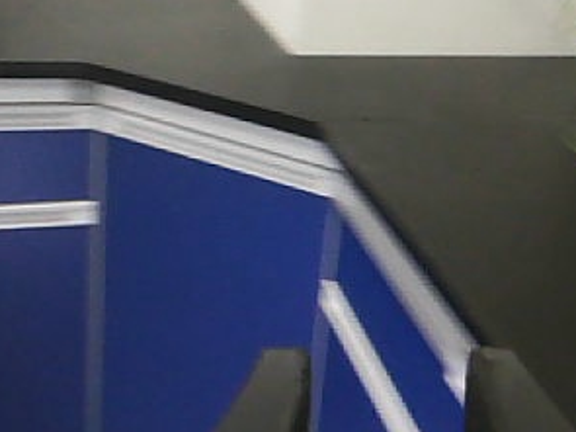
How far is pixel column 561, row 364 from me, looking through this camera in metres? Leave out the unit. 0.68
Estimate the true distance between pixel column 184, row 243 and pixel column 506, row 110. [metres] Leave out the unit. 0.46
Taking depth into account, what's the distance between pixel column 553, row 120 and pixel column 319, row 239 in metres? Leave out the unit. 0.33
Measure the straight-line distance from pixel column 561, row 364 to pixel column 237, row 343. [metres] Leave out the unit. 0.73
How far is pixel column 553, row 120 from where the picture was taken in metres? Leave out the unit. 1.18
